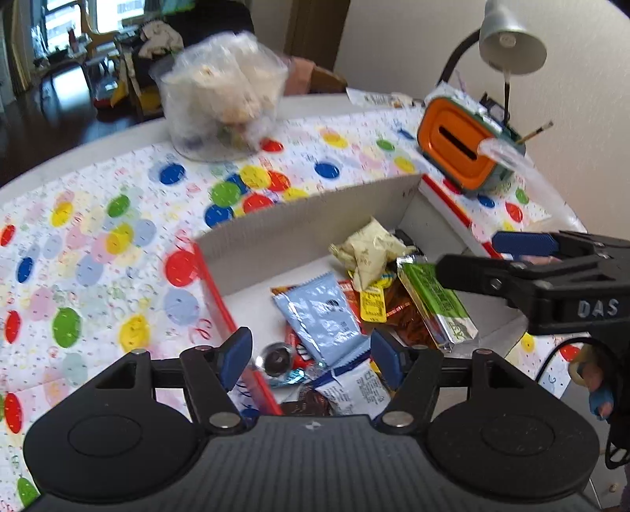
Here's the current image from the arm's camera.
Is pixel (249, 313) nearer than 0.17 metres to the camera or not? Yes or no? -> no
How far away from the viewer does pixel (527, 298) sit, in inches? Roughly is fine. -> Roughly 4 inches.
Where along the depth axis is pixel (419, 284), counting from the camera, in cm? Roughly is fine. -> Approximately 28 centimetres.
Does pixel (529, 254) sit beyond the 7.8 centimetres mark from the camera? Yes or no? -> yes
